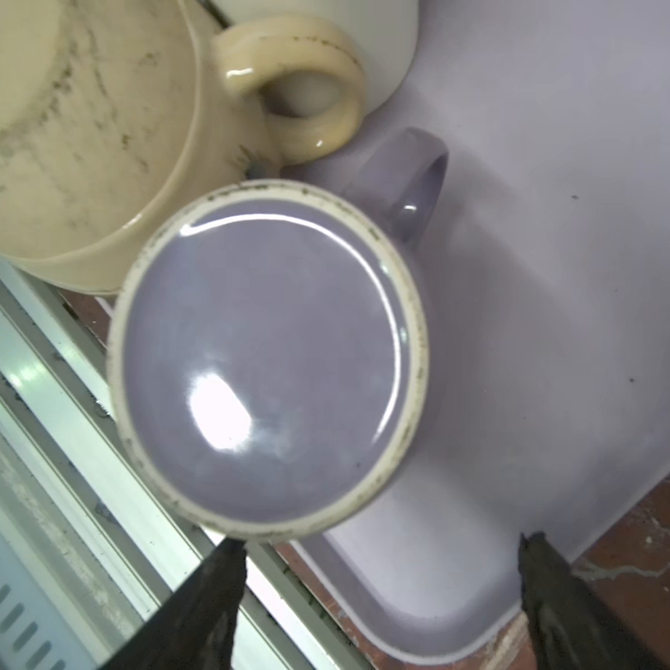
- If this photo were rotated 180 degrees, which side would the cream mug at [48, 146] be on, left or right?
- Right.
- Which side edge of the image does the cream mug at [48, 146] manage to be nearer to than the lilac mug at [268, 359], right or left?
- Left.
